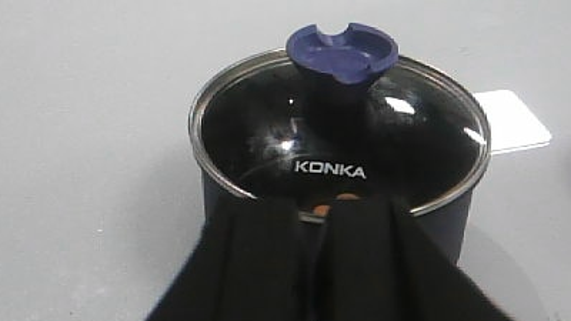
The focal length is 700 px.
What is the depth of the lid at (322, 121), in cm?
40.5
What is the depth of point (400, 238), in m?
0.101
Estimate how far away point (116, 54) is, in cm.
63.0
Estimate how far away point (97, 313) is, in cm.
39.3
